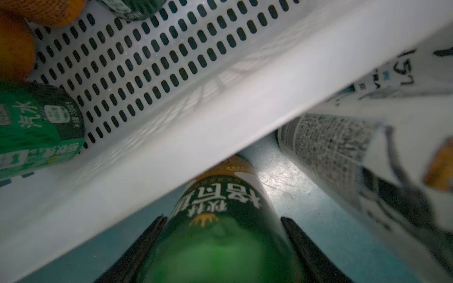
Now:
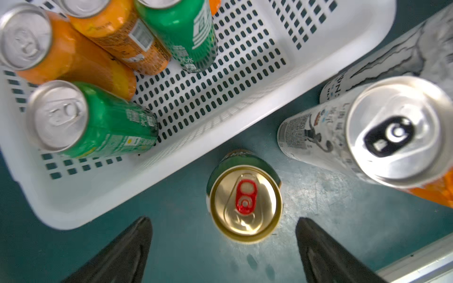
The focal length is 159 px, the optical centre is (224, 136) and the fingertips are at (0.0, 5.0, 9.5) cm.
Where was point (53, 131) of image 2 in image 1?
out of view
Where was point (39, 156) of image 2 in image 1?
out of view
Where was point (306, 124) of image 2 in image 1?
[370, 153]
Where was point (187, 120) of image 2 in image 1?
[133, 108]
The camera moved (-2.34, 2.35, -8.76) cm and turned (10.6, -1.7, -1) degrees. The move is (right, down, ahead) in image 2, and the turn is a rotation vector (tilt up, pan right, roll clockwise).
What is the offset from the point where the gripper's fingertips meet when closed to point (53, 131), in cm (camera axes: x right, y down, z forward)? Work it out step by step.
Same point in image 1: out of view, so can't triangulate
Depth ≈ 12.6 cm
Right of the camera = (x − centre x) × depth / focal length = (53 − 224) × 12.6 / 159 = -13.6 cm
Down from the camera = (y − centre y) × depth / focal length = (131 − 136) × 12.6 / 159 = -0.4 cm
From the fingertips = (right, down, depth) − fingertips = (-13.6, -0.4, 12.6) − (0.0, 5.0, 9.5) = (-13.6, -5.4, 3.1) cm
Between the fingers? no
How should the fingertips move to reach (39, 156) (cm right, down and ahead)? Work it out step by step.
Same point in image 1: out of view, so can't triangulate
Depth ≈ 15.5 cm
Right of the camera ≈ -18.1 cm
Down from the camera ≈ 1.8 cm
From the fingertips = (right, down, depth) − fingertips = (-18.1, 1.8, 15.5) − (0.0, 5.0, 9.5) = (-18.1, -3.2, 6.0) cm
Between the fingers? no
